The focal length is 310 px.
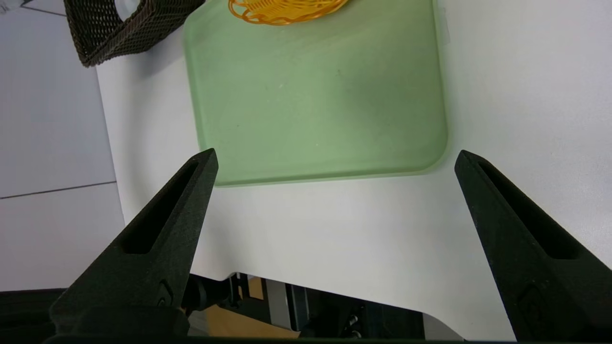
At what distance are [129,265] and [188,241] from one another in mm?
23

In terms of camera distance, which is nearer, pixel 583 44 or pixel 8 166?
pixel 583 44

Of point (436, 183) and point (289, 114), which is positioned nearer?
point (436, 183)

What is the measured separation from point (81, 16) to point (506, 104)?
67.8 centimetres

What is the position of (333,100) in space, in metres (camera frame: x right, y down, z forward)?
(0.027, -0.081, 0.341)

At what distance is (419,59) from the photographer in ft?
0.91

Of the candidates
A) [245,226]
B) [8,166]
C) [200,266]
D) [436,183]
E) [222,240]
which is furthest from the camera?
[8,166]

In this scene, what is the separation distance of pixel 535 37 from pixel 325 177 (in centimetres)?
22.6

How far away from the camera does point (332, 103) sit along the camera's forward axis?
1.123 ft

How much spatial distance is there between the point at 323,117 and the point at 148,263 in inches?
11.81

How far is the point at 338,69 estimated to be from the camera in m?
0.33

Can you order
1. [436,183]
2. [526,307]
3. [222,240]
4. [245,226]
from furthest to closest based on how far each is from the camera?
[222,240] → [245,226] → [436,183] → [526,307]

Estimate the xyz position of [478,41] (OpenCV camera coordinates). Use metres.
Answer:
(0.138, -0.108, 0.249)

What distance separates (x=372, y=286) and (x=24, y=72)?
0.83m

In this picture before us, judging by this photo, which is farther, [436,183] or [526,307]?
[436,183]

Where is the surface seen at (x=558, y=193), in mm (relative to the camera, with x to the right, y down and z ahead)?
(187, 14, 230)

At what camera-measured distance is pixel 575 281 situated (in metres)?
0.07

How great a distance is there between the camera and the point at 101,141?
76.6 cm

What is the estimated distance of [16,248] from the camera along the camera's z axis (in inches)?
25.25

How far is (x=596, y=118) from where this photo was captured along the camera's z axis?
0.694 ft

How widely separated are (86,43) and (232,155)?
0.36 m

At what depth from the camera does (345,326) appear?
452mm

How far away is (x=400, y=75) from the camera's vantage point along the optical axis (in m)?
0.29
